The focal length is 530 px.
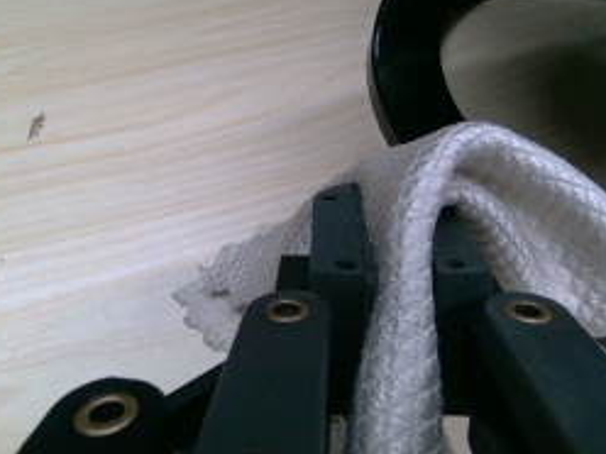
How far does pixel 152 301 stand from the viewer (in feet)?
0.722

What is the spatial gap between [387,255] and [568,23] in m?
0.311

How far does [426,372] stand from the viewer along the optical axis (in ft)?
0.254

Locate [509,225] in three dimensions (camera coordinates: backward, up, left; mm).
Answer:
(-112, 0, -45)

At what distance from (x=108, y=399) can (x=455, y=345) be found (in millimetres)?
50

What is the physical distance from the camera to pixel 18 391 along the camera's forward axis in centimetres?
20.1

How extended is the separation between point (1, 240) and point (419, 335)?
209 millimetres

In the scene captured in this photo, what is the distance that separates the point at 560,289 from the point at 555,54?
9.53 inches

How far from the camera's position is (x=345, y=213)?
0.103 meters

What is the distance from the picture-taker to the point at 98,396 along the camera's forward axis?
0.210 ft

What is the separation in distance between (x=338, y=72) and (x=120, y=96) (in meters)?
0.115

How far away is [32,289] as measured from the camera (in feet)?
0.722

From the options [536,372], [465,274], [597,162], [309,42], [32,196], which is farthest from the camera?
[309,42]

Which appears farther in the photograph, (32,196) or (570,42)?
(570,42)

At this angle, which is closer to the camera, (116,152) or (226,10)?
(116,152)

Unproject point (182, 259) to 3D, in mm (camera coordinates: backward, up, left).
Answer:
(-230, -14, 51)

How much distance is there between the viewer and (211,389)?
73 millimetres

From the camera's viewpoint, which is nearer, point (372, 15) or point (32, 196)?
point (32, 196)

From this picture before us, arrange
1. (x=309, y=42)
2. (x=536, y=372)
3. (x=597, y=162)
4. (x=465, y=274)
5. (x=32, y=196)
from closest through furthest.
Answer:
(x=536, y=372), (x=465, y=274), (x=32, y=196), (x=597, y=162), (x=309, y=42)

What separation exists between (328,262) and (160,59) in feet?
0.773

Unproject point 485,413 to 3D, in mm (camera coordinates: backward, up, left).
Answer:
(-75, -26, -26)

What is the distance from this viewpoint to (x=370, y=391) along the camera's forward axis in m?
0.077

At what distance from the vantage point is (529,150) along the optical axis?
0.102m
